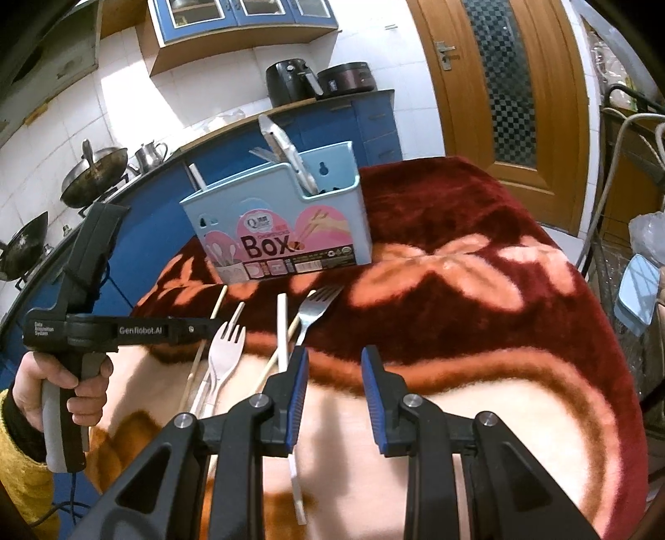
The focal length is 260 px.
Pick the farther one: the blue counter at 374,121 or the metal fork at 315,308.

The blue counter.

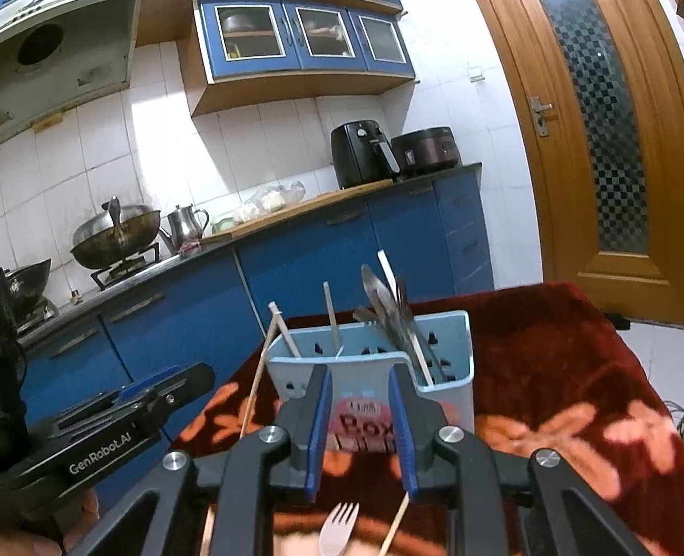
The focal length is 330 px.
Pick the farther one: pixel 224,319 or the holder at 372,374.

Pixel 224,319.

